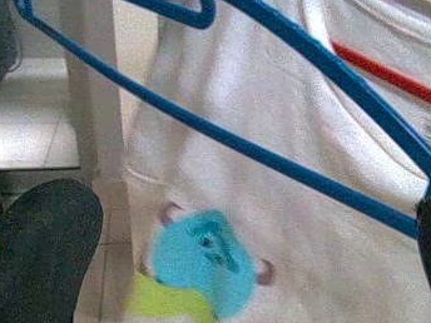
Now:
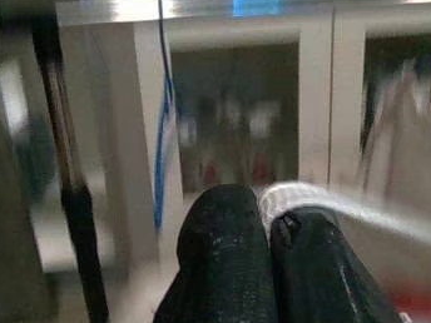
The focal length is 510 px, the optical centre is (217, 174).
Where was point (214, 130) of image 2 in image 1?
hidden
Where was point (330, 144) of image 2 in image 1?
hidden
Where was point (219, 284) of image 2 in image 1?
on the gripper
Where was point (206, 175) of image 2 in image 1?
hidden
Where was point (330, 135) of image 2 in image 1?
hidden
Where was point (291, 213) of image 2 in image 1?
on the gripper
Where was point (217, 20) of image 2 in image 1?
out of view
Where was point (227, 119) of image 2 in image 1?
hidden
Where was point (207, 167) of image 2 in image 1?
hidden
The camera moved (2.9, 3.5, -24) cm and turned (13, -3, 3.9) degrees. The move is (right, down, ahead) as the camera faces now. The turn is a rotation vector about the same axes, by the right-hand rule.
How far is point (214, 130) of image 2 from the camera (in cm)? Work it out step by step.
Match in image 1: hidden, so can't triangulate
Depth by eye ~ 103.4 cm
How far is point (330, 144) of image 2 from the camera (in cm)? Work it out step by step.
Match in image 1: hidden, so can't triangulate
Depth by eye ~ 101.7 cm
